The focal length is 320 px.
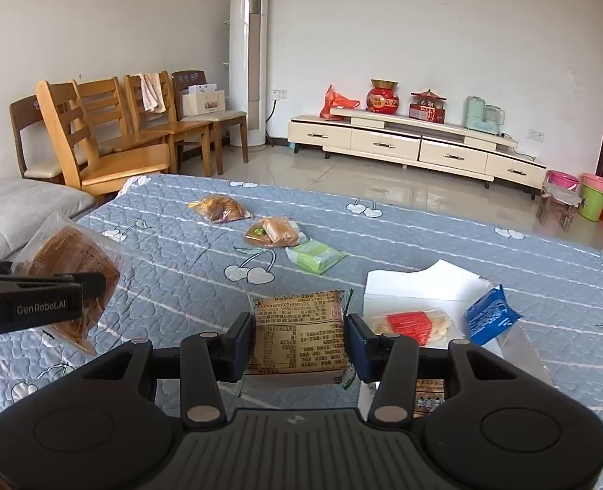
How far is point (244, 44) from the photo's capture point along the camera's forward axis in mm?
2197

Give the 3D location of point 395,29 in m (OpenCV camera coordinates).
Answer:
(0.737, -1.697, 2.027)

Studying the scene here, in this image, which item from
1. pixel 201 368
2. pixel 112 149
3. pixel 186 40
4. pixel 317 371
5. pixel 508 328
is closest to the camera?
pixel 201 368

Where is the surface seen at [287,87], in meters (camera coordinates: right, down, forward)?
(-0.126, -1.376, 2.567)

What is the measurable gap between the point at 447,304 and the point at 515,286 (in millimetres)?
129

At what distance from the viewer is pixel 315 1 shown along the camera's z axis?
6.890ft

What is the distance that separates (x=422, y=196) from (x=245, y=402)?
1.973 m

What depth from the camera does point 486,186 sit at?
7.122 feet

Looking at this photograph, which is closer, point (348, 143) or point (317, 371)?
point (317, 371)

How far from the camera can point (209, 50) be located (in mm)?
2189

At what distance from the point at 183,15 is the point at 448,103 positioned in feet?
7.063

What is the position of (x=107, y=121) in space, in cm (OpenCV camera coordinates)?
(-111.7, -71.0, 149.9)

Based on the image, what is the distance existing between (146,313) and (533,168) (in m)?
2.632

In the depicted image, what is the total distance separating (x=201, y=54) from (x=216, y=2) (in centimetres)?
53.5

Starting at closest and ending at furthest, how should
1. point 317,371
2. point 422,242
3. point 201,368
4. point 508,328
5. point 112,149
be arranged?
point 201,368 → point 317,371 → point 508,328 → point 422,242 → point 112,149

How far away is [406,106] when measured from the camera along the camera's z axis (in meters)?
2.312

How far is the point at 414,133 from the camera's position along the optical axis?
2.246 metres

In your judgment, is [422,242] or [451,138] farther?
[451,138]

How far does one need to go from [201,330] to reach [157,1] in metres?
2.318

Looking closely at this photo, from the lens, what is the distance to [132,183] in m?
0.673

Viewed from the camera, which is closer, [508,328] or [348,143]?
[508,328]

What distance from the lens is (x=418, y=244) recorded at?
457 mm

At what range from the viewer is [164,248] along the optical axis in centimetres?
43.1
